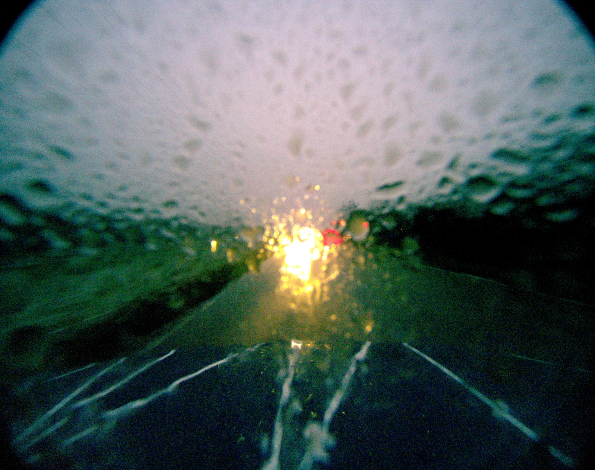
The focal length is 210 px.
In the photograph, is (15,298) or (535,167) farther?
(15,298)

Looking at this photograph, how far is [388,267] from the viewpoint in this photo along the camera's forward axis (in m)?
9.95

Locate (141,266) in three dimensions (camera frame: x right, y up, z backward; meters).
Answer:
(-28.30, -5.25, -37.52)

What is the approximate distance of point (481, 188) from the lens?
15668 mm

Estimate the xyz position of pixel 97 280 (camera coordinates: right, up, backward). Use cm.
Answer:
(-2489, -532, -2582)

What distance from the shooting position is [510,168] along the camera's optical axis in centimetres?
1114

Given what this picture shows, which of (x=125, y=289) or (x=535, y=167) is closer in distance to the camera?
(x=535, y=167)

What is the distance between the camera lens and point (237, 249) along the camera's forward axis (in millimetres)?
77336

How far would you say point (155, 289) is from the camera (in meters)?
20.5

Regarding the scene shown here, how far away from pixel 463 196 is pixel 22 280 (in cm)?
4909

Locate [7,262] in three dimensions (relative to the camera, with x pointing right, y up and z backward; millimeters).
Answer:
(-63205, -5375, -45415)

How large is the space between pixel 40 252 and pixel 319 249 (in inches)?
3676

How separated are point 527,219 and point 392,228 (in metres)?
14.2

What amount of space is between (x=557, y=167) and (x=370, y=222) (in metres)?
22.8

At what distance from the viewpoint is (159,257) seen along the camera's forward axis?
175 feet

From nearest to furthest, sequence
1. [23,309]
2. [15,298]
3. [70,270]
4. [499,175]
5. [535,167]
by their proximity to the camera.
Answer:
[535,167], [499,175], [23,309], [15,298], [70,270]

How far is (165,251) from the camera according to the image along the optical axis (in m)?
72.4

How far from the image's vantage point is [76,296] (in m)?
18.9

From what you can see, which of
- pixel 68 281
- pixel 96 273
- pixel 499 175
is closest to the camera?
pixel 499 175

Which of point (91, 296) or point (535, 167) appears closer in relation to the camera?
point (535, 167)

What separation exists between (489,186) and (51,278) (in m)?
47.7

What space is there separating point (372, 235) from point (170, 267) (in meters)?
33.9

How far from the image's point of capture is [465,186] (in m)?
15.5
